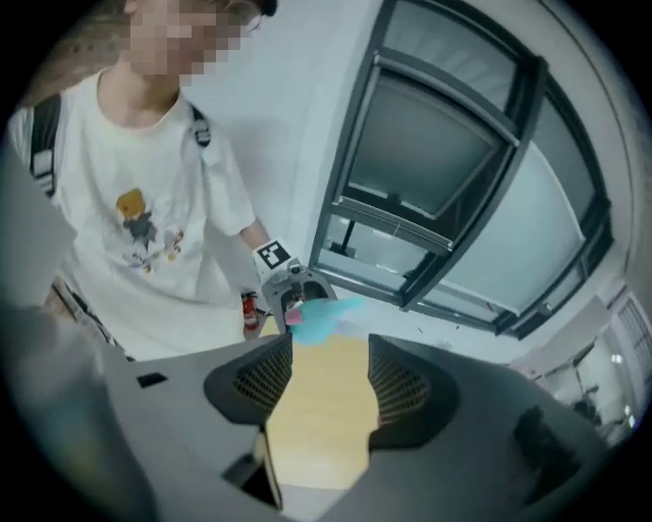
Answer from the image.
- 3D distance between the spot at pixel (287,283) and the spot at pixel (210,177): 291 millimeters
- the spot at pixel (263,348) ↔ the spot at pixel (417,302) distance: 1421 millimeters
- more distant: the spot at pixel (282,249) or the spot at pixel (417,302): The spot at pixel (417,302)
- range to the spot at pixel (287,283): 304 millimeters
